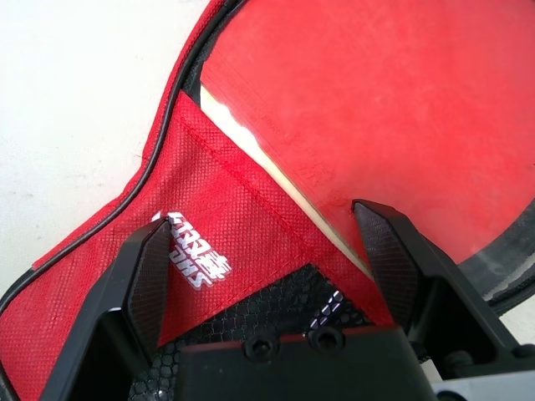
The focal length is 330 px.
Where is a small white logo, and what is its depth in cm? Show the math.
Position in the image: (194, 249)
Edges: (176, 266), (203, 238)
Apparent size = sqrt((203 - 176)^2 + (266 - 238)^2) = 39 px
Physical size: about 1.7 cm
Depth = focal length * physical size / apparent size = 330 * 1.7 / 39 = 14.4 cm
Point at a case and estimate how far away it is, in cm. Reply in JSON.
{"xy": [219, 217], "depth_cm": 14.5}
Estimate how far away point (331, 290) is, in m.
0.147
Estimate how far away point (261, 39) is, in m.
0.154
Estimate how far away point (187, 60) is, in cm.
15.4
